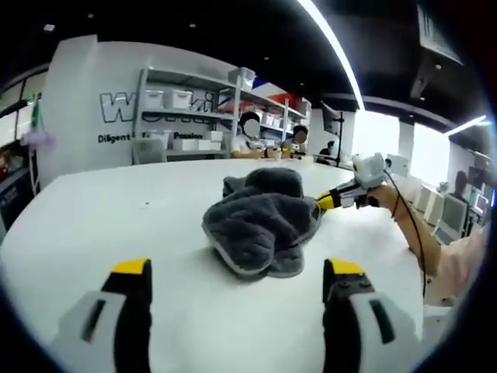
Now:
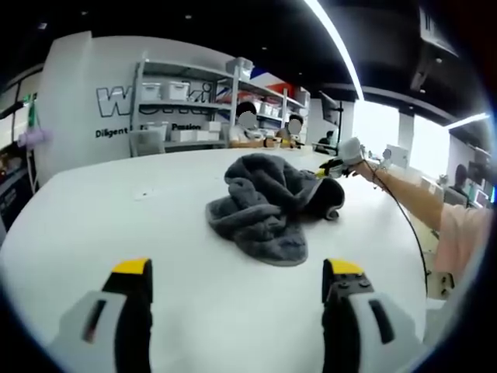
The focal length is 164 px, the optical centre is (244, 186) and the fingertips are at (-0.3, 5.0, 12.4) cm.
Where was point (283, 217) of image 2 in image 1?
[282, 228]
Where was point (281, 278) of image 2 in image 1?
[278, 288]
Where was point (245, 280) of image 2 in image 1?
[242, 289]
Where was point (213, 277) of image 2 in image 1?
[211, 286]
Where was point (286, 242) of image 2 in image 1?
[283, 255]
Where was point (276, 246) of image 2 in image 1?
[273, 259]
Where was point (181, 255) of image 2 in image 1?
[181, 263]
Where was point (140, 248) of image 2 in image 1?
[139, 253]
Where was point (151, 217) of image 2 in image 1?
[153, 225]
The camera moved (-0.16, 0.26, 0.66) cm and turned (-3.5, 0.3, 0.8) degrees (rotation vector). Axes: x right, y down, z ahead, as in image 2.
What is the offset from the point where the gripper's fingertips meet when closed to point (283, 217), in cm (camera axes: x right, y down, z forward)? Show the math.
In image 1: (282, 228)
Lens distortion: small
Corrected for the turn = (282, 228) rotated by (3.5, -0.3, -0.8) degrees = (281, 217)
Parallax in x = 281 - 283 = -2 px, too small to triangulate
Estimated depth ≈ 27.1 cm
Right of the camera ≈ 6.8 cm
Down from the camera ≈ 5.2 cm
From the fingertips = (right, down, depth) - fingertips = (6.8, 5.2, 27.1) - (-0.3, 5.0, 12.4) = (7.1, 0.2, 14.7) cm
Is that point where the fingertips would close? no
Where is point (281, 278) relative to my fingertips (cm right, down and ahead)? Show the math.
In image 1: (278, 288)
Lens distortion: too large to triangulate
Estimated depth ≈ 17.6 cm
Right of the camera ≈ 4.6 cm
Down from the camera ≈ 11.3 cm
From the fingertips = (right, down, depth) - fingertips = (4.6, 11.3, 17.6) - (-0.3, 5.0, 12.4) = (4.9, 6.3, 5.2) cm
Is that point where the fingertips would close? no
